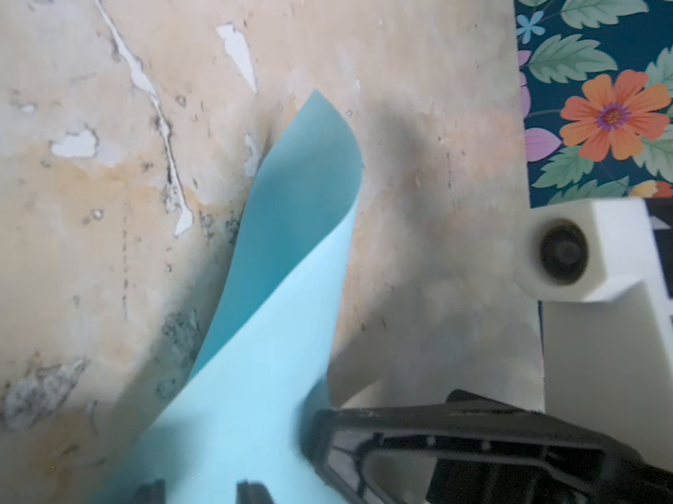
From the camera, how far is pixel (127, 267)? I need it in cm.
approx. 8.9 centimetres

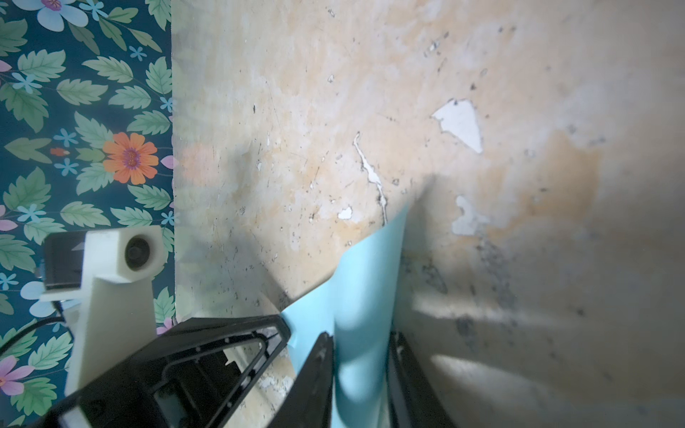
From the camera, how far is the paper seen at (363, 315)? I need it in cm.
approx. 9.4 centimetres

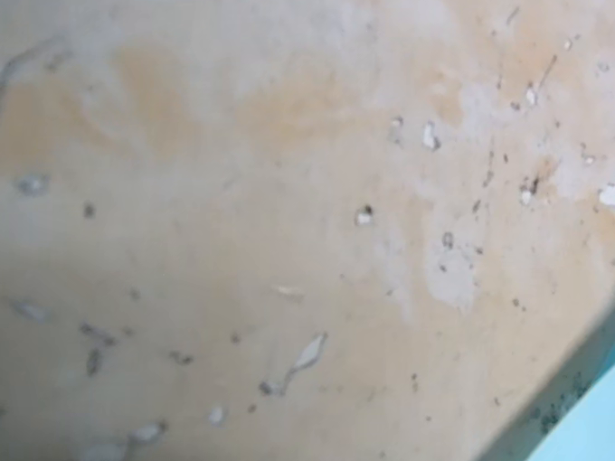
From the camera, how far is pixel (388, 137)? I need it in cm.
approx. 9.8 centimetres

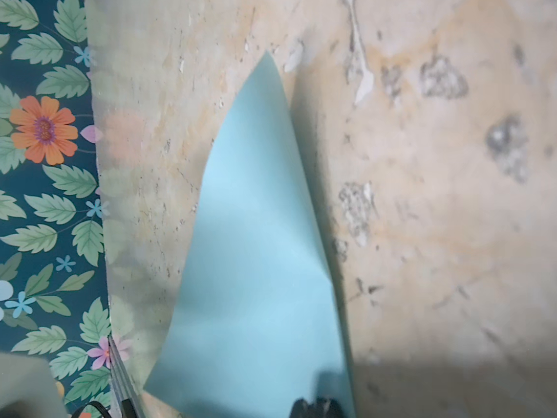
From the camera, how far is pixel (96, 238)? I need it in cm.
approx. 65.2 centimetres

